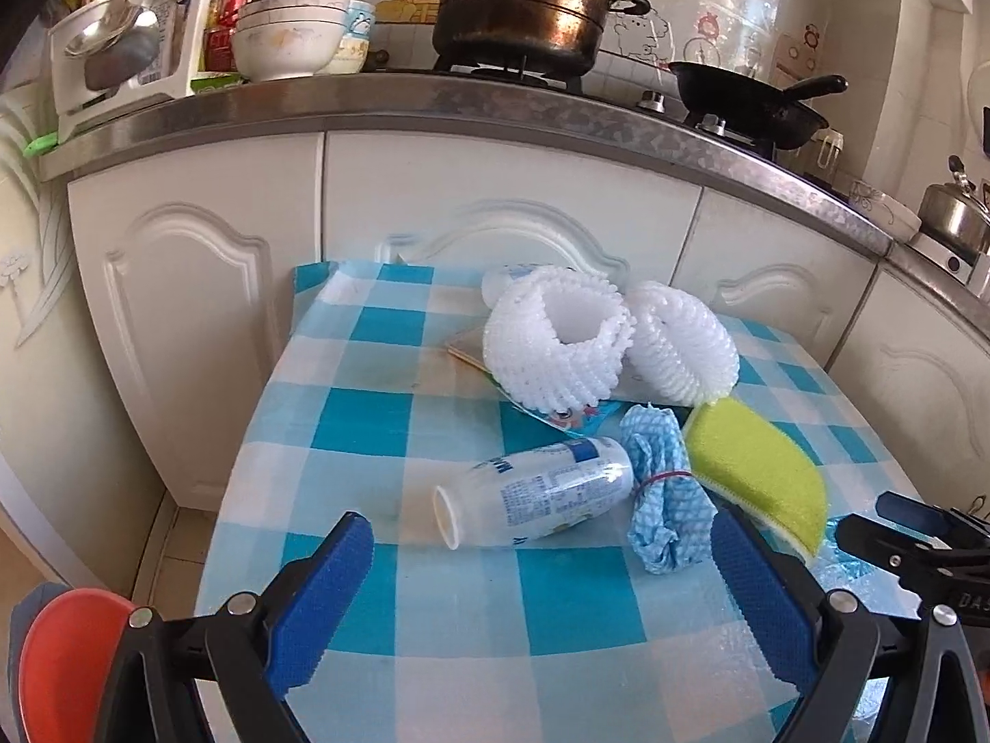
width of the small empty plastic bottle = 40 mm
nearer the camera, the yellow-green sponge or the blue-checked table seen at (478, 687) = the blue-checked table
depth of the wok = 499 mm
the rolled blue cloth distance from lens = 203 mm
